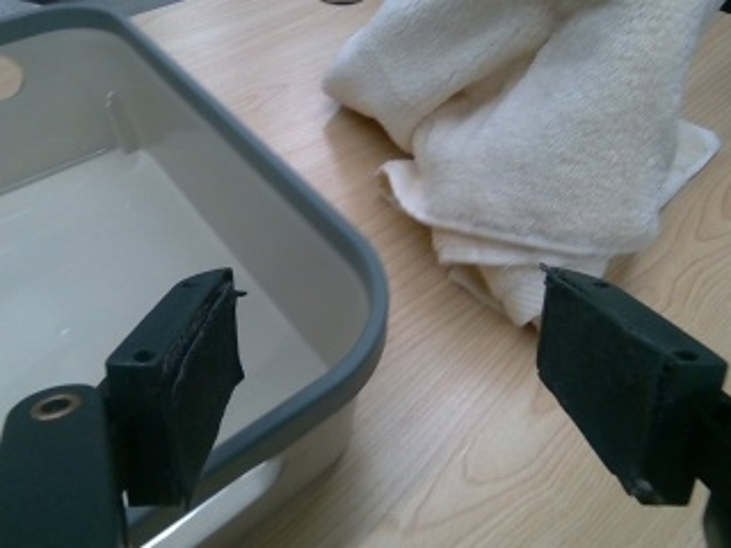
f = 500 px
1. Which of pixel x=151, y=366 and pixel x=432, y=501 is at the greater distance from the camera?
pixel x=432, y=501
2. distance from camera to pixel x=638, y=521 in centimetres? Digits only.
19.0
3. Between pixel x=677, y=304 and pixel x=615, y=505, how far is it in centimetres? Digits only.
11.4
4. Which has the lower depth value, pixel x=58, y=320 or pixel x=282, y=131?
pixel x=58, y=320
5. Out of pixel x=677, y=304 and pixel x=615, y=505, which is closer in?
pixel x=615, y=505
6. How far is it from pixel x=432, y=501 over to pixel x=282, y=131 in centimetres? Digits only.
24.9
